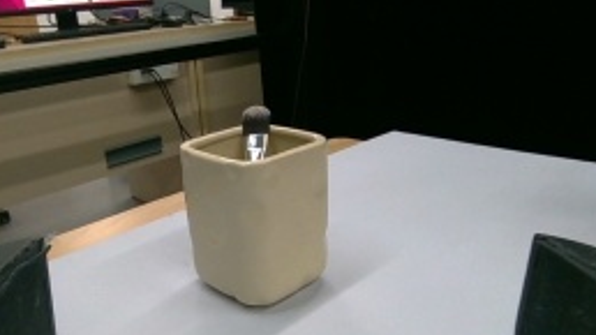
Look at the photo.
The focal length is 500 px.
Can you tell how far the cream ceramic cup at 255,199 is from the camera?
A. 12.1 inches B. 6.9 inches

A. 12.1 inches

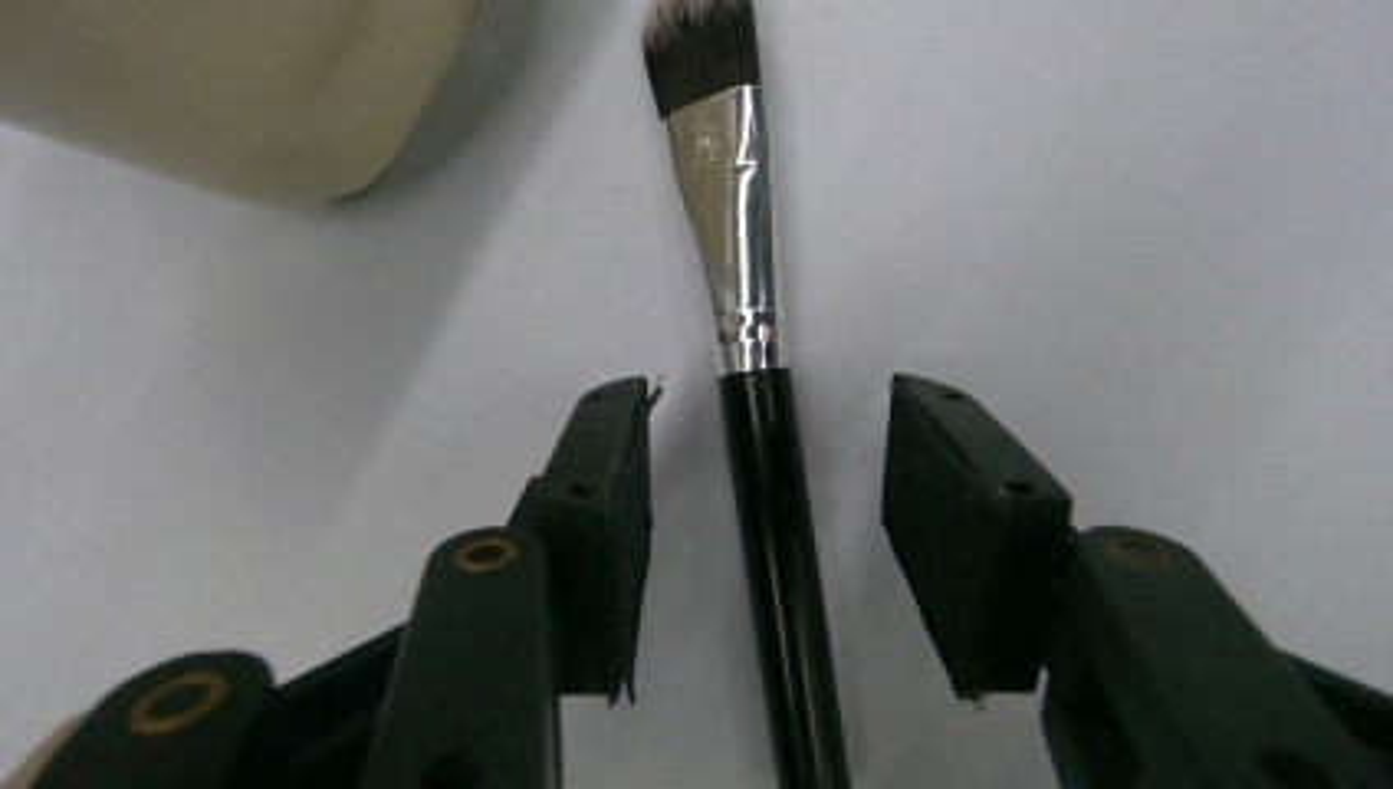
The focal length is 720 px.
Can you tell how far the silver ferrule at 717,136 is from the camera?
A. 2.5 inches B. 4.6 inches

B. 4.6 inches

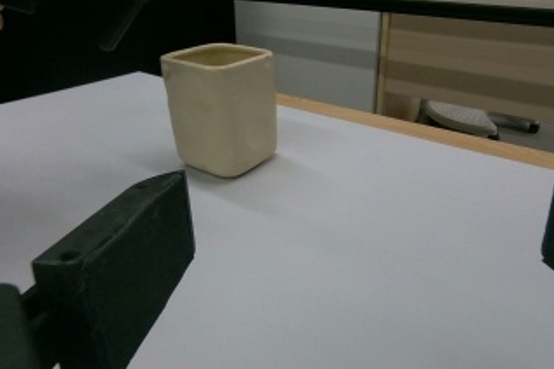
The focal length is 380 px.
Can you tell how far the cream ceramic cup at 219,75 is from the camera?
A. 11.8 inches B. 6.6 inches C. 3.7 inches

A. 11.8 inches

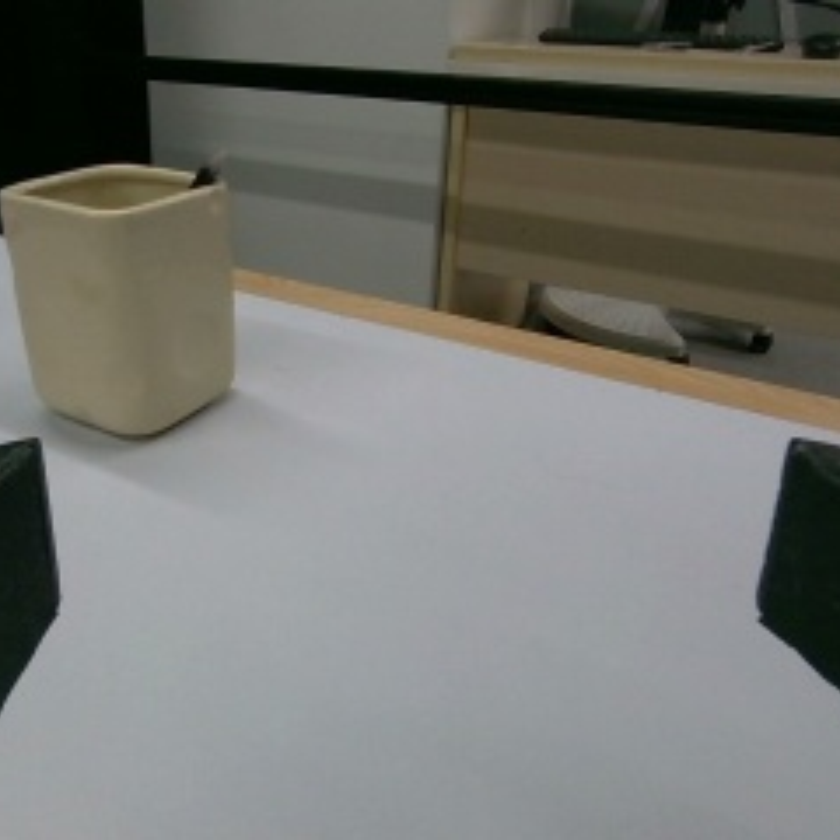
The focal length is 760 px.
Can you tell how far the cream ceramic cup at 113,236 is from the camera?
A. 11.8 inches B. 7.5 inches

A. 11.8 inches

